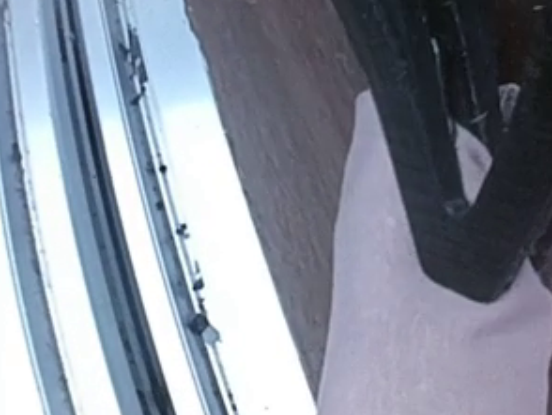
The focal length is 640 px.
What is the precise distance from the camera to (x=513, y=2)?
5.69 inches

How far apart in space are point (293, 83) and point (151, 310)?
6.7 cm

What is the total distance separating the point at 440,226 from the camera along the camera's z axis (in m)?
0.100

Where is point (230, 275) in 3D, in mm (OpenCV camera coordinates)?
(-11, 16, 154)

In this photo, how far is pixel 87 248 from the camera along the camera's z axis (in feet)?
0.493

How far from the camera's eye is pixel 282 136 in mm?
144

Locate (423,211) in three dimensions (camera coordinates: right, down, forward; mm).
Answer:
(24, 1, 101)

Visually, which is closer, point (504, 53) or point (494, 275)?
point (494, 275)

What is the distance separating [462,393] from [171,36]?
0.126 m

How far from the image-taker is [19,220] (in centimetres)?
15.1

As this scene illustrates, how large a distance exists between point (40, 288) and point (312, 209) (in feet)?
0.222

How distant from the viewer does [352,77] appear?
0.146 m

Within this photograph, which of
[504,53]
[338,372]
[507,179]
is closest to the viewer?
[507,179]

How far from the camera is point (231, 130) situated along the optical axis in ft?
0.480

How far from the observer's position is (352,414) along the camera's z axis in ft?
0.337

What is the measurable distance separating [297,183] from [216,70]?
3.5 centimetres

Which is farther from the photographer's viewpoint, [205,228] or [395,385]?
[205,228]

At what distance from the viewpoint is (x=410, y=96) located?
9.5 cm

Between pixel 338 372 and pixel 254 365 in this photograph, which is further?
pixel 254 365

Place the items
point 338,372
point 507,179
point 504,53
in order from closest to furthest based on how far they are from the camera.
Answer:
point 507,179, point 338,372, point 504,53

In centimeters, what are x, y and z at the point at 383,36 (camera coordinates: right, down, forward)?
(1.6, -2.6, 9.3)

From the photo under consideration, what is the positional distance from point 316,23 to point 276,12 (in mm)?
11
